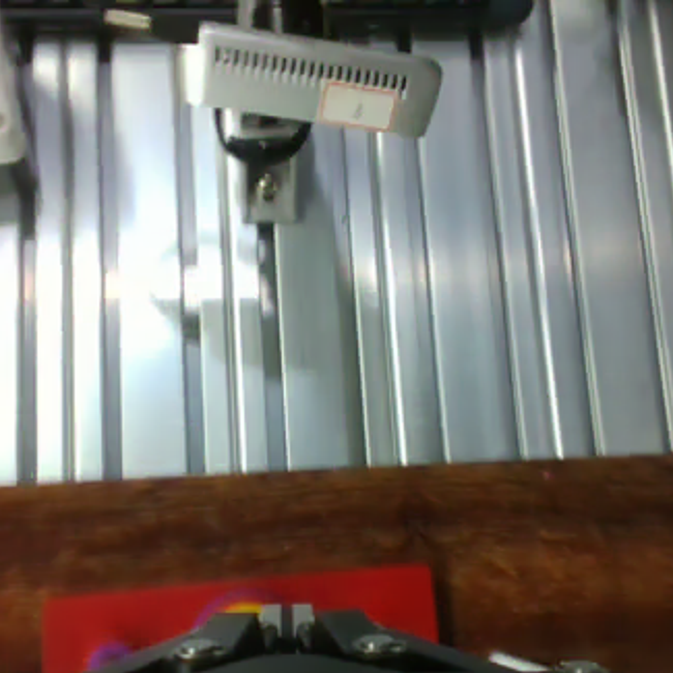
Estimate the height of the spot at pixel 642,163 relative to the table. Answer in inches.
0.0
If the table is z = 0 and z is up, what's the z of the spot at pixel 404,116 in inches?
6.8
